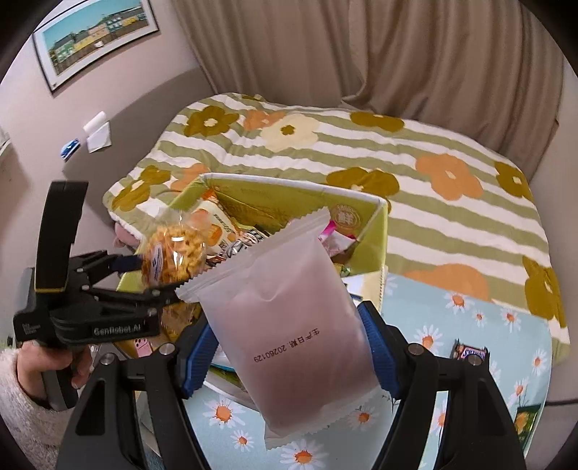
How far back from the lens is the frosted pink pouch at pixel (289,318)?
It's about 8.7 cm away.

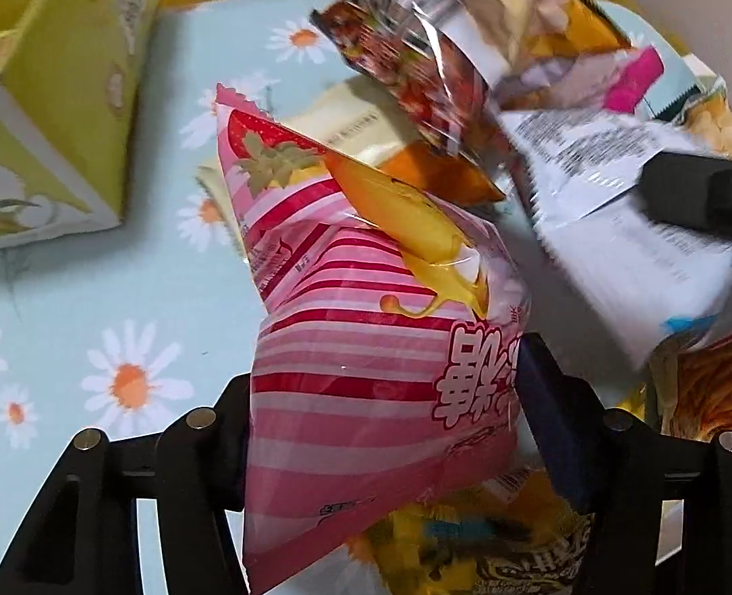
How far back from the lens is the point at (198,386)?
It's about 18.4 cm away.

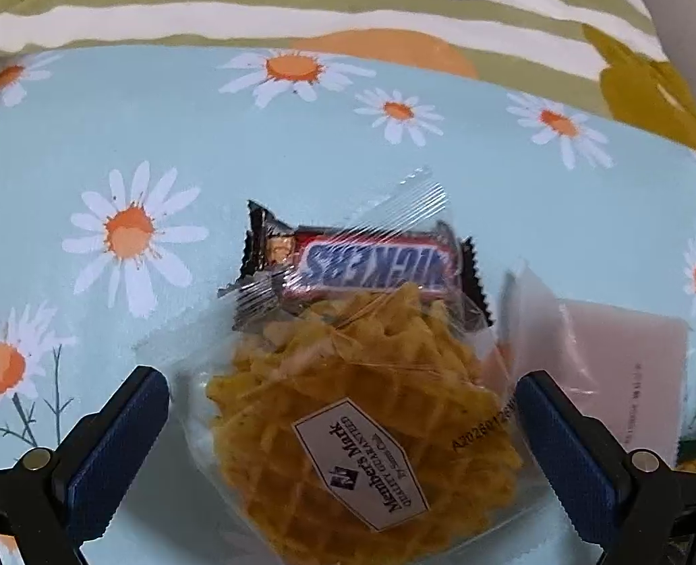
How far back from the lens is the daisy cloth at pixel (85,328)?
It's about 12.2 cm away.

